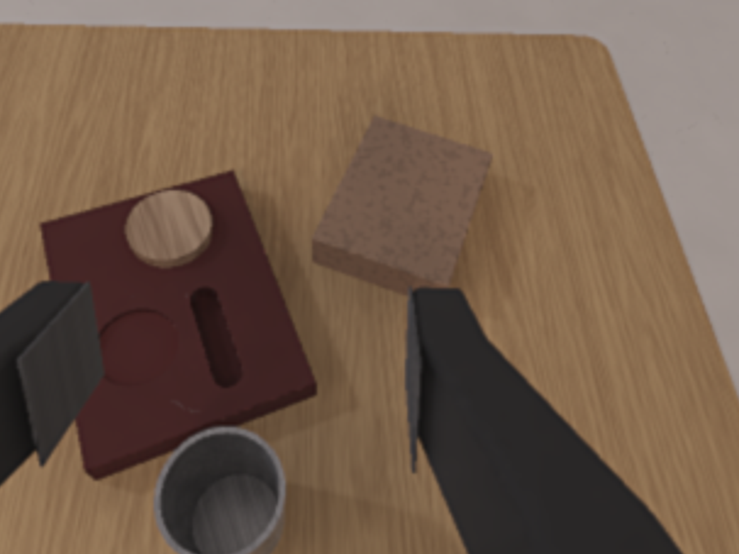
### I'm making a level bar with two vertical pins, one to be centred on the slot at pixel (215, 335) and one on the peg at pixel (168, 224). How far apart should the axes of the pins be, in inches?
2.3

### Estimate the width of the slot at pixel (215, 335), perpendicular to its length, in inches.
0.5

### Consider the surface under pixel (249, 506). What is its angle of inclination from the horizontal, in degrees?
0

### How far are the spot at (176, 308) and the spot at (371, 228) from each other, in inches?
3.7

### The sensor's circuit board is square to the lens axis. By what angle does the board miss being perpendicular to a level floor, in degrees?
61

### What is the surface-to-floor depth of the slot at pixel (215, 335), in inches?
0.4

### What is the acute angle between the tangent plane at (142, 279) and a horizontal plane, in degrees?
0

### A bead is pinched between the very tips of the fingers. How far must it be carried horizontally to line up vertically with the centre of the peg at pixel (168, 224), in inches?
5.2

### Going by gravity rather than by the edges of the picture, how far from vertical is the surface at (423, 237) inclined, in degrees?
90

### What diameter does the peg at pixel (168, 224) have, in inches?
1.5

